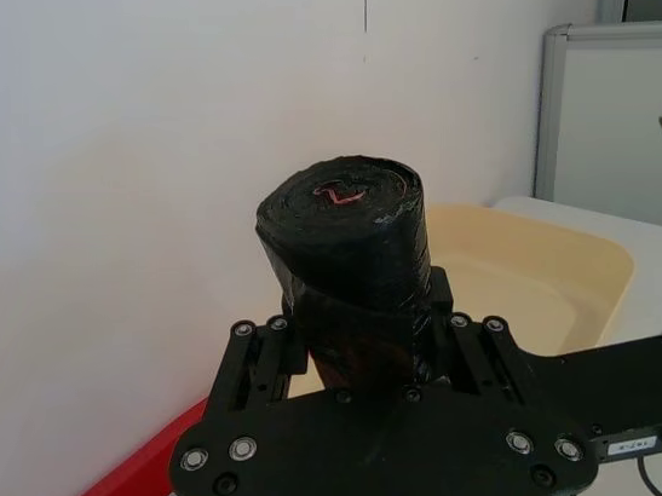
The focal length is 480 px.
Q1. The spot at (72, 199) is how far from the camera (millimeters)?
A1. 306 mm.

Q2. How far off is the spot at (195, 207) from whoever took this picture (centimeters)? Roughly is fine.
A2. 37 cm.

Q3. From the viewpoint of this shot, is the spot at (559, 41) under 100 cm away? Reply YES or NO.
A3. YES.

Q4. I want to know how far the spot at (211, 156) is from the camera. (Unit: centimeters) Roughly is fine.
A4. 37 cm.

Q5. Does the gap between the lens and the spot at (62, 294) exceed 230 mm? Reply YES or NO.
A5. YES.

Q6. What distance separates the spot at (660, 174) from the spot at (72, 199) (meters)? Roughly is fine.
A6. 0.81 m.

